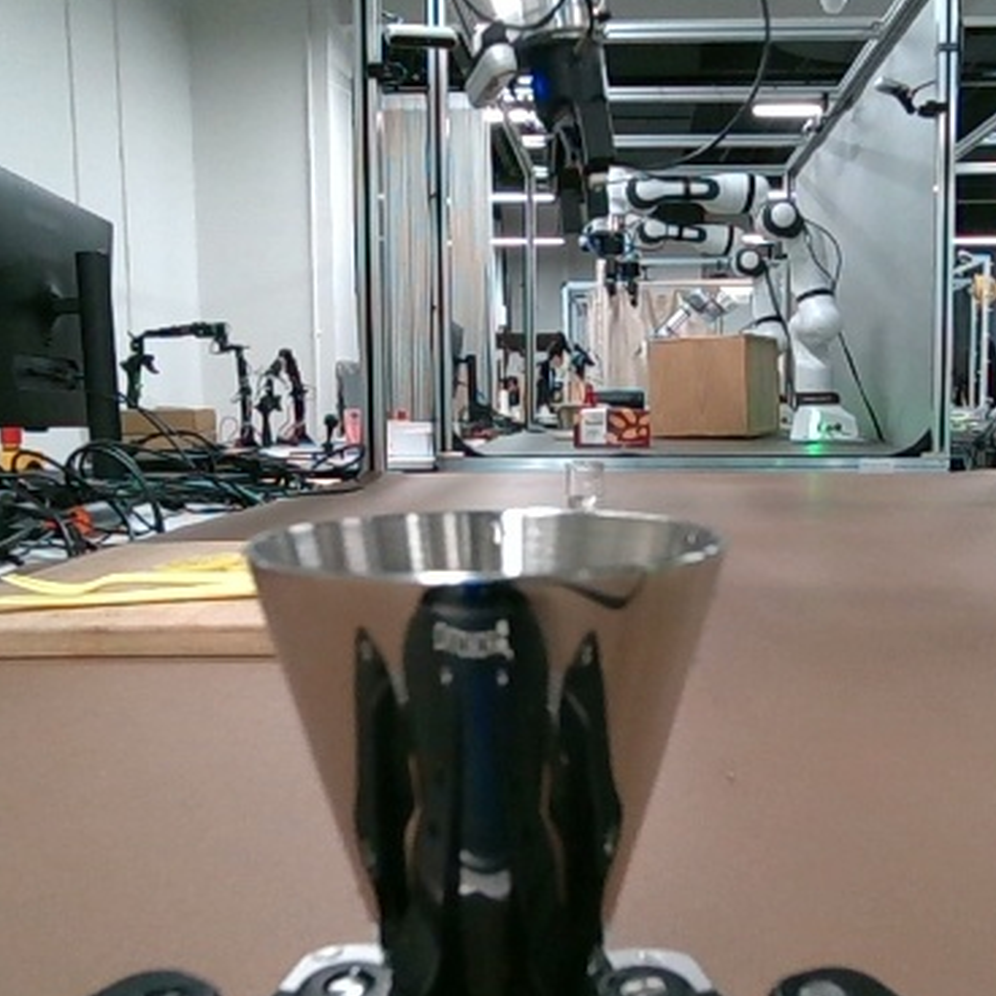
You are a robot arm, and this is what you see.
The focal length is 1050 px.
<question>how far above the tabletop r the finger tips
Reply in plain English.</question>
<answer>The fingertips are 5.1 centimetres off the tabletop.</answer>
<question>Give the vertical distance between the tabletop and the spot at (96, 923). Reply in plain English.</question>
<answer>Relative to the tabletop, the height of the spot at (96, 923) is 0.0 centimetres.</answer>
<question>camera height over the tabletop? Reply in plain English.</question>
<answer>The lens's height over the tabletop is 13.1 centimetres.</answer>
